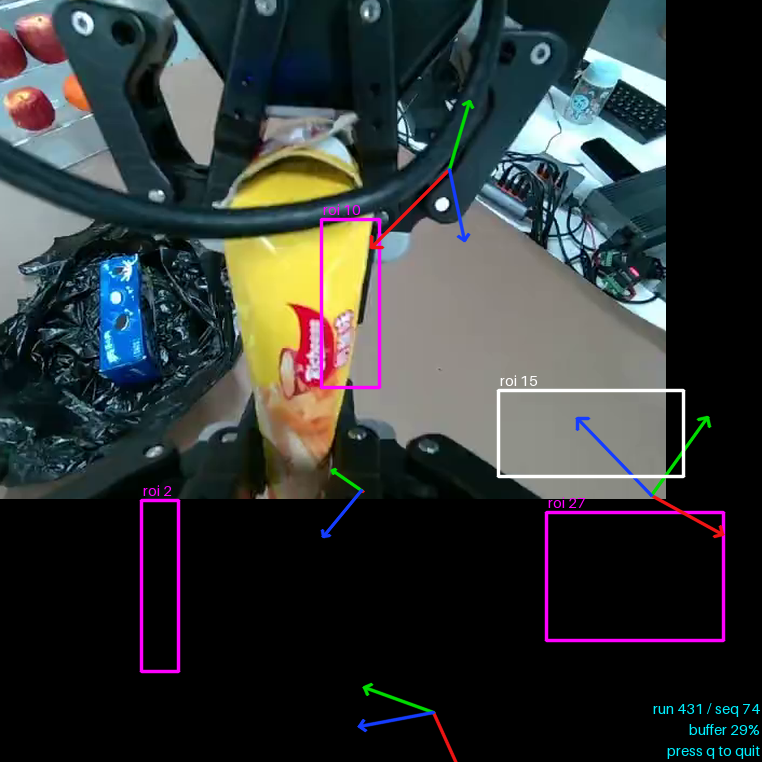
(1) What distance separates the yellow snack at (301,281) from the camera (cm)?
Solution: 7.9
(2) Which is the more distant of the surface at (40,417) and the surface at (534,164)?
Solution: surface at (534,164)
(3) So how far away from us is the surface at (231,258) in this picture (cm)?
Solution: 8.4
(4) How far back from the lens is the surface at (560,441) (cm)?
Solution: 52.8
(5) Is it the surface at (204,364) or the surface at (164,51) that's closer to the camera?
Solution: surface at (164,51)
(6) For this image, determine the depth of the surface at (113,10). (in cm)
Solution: 10.2
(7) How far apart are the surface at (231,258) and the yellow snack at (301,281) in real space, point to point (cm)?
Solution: 1.6
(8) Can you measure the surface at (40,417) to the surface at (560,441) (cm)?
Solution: 63.8
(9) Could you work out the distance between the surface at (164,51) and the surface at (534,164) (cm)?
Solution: 79.9
